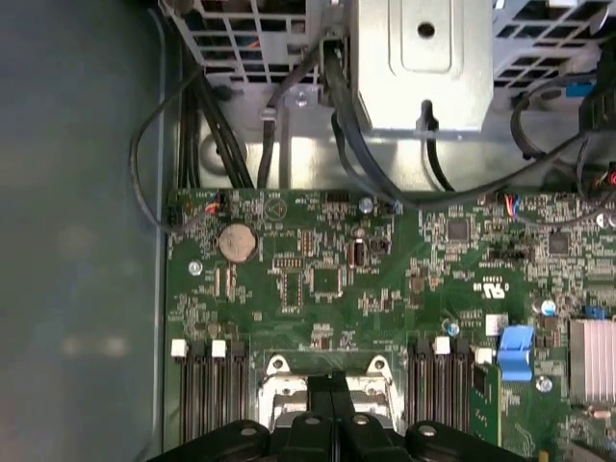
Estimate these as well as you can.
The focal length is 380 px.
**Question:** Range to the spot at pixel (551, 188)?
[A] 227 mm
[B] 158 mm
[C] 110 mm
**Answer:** [A] 227 mm

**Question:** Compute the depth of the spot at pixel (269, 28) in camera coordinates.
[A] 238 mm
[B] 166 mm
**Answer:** [B] 166 mm

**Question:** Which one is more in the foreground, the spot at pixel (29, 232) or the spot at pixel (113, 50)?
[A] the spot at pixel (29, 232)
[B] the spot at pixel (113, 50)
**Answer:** [A] the spot at pixel (29, 232)

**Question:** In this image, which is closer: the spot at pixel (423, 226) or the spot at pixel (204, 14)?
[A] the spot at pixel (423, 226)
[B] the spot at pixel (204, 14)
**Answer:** [B] the spot at pixel (204, 14)

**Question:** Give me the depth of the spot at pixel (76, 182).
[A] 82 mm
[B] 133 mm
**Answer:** [B] 133 mm

